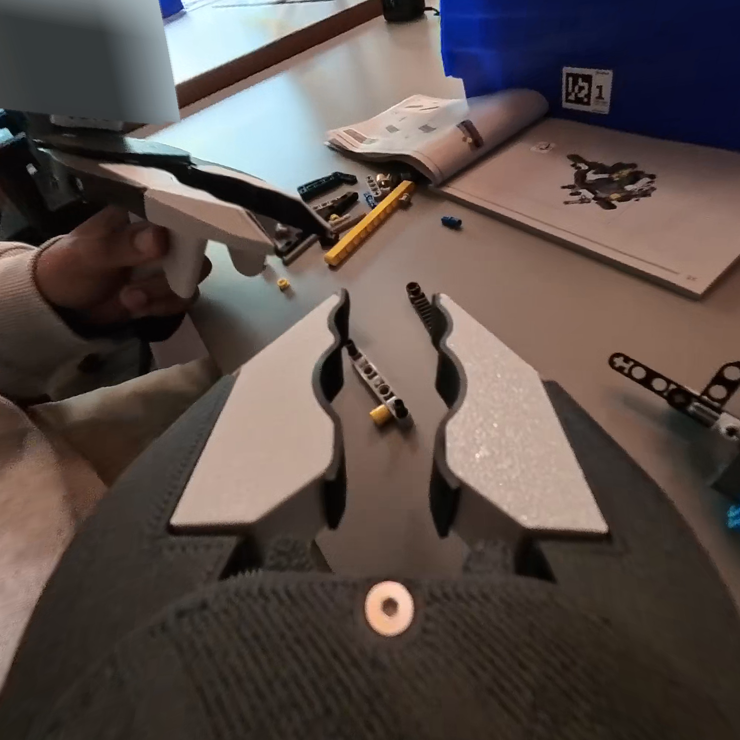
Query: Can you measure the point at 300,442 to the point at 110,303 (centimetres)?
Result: roughly 25.4 cm
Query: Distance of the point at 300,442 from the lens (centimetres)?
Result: roughly 8.0 cm
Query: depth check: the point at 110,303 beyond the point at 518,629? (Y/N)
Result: Y
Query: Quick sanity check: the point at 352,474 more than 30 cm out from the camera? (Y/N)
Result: N
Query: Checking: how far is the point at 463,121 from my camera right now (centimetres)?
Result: roughly 30.7 cm
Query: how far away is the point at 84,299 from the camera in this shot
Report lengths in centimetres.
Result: roughly 26.1 cm
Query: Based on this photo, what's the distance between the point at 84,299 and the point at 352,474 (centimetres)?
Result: roughly 21.0 cm
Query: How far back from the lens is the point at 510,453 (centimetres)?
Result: roughly 7.5 cm
